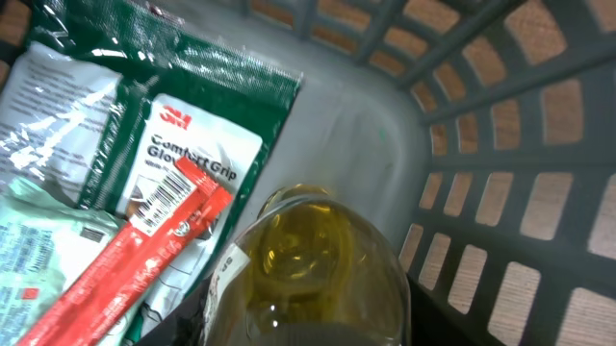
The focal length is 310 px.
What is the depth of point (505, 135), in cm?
12.6
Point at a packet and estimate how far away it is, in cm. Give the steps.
Position in the image: (185, 205)
Edge pixels: (104, 251), (145, 288)
Apparent size = √((145 - 104)² + (288 - 251)²) = 55 px
True size ≈ 2.6 cm
Depth = focal length × true size / apparent size = 310 × 2.6 / 55 = 14.7 cm
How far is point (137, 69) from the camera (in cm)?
16.4
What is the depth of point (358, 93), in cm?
18.6
